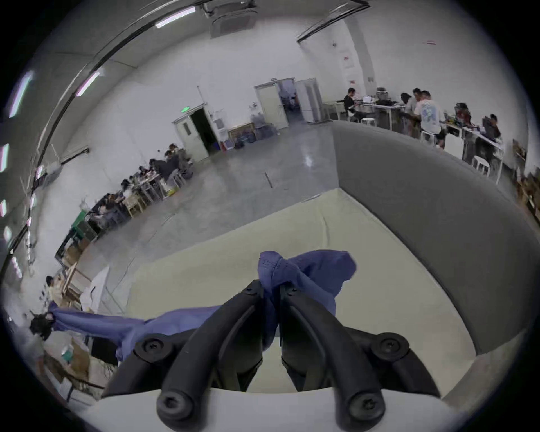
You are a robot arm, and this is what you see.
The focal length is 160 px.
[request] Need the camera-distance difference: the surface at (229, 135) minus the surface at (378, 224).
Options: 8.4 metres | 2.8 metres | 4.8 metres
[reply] 4.8 metres
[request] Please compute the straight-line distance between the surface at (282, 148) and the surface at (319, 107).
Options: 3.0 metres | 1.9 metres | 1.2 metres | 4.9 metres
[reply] 3.0 metres
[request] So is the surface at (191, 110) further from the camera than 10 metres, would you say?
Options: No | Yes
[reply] No
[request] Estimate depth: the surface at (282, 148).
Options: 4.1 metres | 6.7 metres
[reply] 4.1 metres
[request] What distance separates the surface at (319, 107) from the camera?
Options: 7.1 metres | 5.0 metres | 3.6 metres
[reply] 5.0 metres
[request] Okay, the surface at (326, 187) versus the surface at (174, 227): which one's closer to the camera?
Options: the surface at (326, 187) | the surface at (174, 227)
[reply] the surface at (326, 187)
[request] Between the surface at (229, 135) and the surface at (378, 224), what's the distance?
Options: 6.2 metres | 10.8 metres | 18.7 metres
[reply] 6.2 metres
